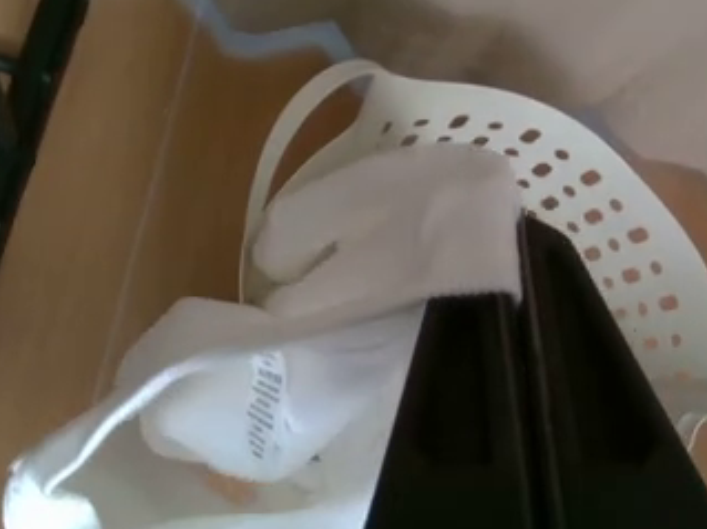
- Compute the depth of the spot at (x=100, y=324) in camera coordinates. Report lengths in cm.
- approximately 75.5 cm
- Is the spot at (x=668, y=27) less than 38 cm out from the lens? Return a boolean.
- false
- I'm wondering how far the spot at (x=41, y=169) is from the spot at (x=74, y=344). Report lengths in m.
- approximately 0.181 m
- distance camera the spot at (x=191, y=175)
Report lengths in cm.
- approximately 81.3 cm
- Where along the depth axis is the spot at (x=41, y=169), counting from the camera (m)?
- approximately 0.771 m
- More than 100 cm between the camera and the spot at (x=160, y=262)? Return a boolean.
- false
